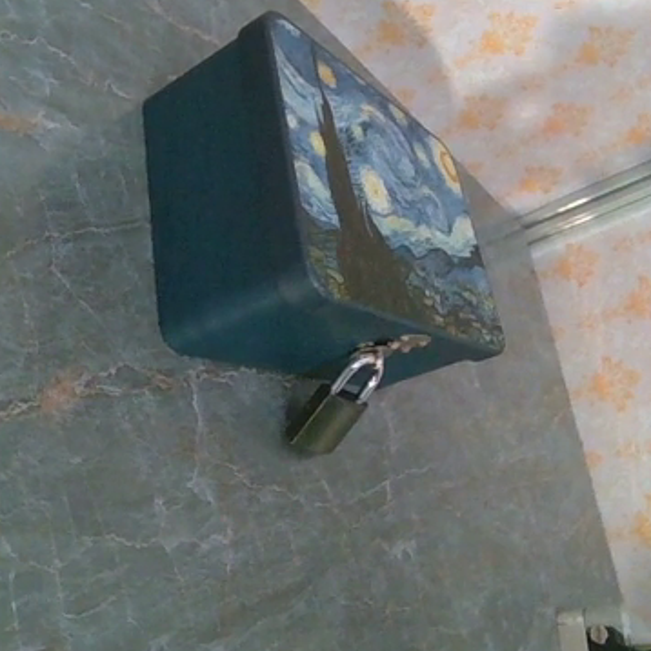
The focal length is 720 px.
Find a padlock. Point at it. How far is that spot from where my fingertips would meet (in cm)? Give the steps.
Where the fingertips would meet: pixel (336, 497), depth ~ 9.4 cm
Padlock: pixel (330, 413), depth ~ 31.0 cm
Ahead = object depth - fingertip depth = 31.0 - 9.4 = 21.6 cm
Right of the fingertips ~ 0.0 cm
Down from the fingertips ~ 4.4 cm
Total distance = sqrt(ahead**2 + right**2 + down**2) = sqrt(21.6**2 + 0.0**2 + 4.4**2) = 22.0 cm
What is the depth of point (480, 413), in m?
0.502
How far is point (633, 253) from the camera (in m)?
0.779
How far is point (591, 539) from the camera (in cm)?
59.4
